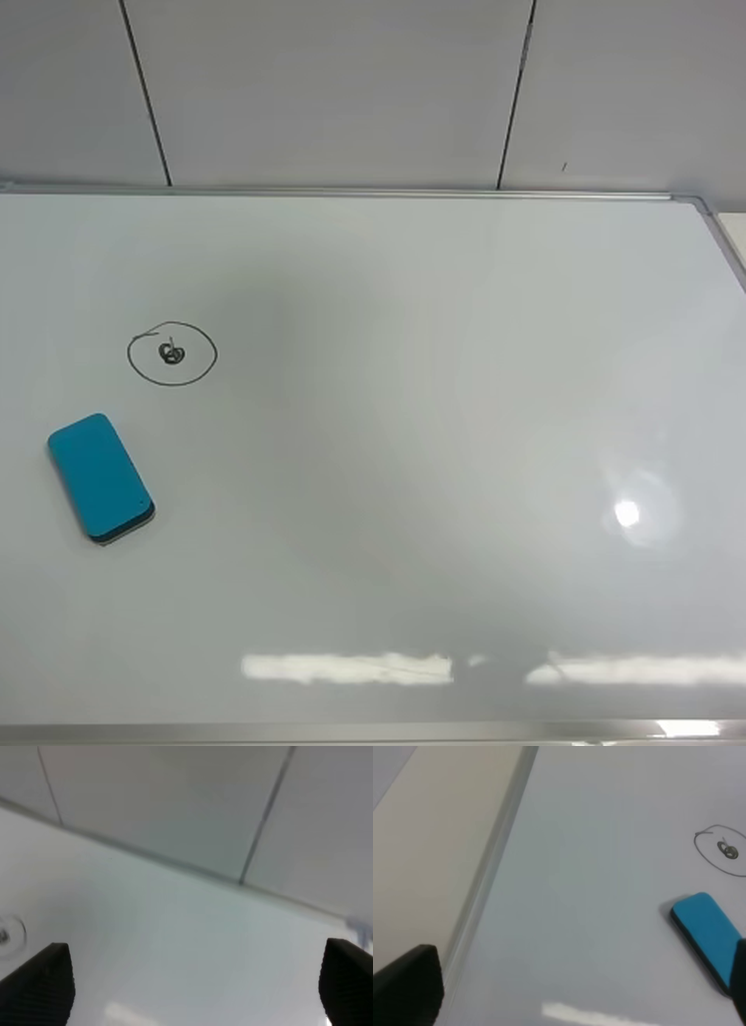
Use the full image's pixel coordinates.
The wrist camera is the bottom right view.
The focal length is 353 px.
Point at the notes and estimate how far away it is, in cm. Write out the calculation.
Position in the image: (724, 849)
Edges: (719, 841), (736, 857)
Size in pixels = sqrt((736 - 719)^2 + (857 - 841)^2) = 23 px
Real size ≈ 2.8 cm
Distance from the camera = focal length * real size / size in pixels = 353 * 2.8 / 23 = 43.0 cm
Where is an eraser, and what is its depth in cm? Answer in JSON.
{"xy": [708, 935], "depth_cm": 36.0}
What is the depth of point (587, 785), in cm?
48.0
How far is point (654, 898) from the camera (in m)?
0.397
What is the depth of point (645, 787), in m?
0.487
